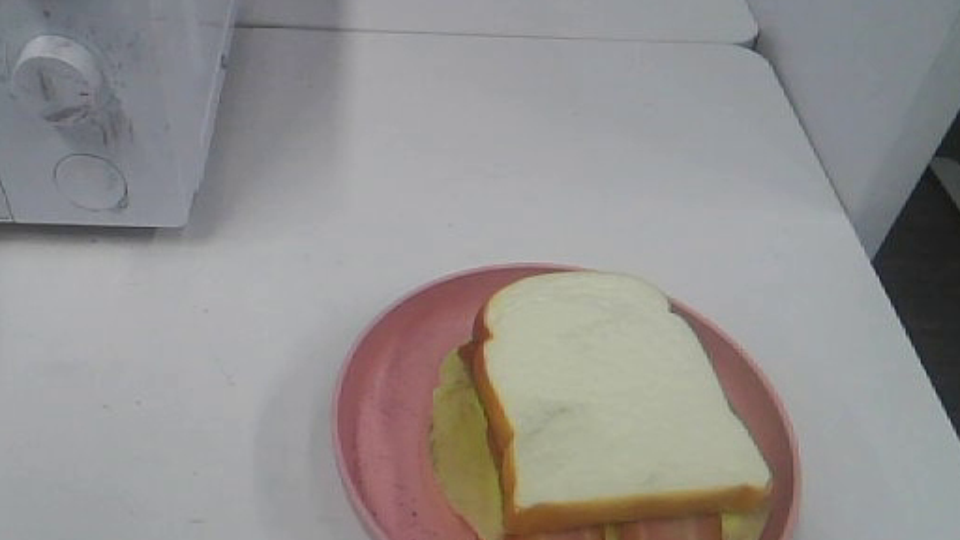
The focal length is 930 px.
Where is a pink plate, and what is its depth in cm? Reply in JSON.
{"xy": [389, 375], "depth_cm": 45.5}
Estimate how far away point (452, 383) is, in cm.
44.1
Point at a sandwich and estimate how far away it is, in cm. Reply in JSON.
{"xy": [600, 469], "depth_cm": 37.6}
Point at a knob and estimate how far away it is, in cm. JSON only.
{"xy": [59, 81], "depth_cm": 42.7}
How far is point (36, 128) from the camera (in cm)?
46.3
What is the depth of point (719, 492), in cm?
37.8
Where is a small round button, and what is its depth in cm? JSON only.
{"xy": [89, 180], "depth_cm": 48.8}
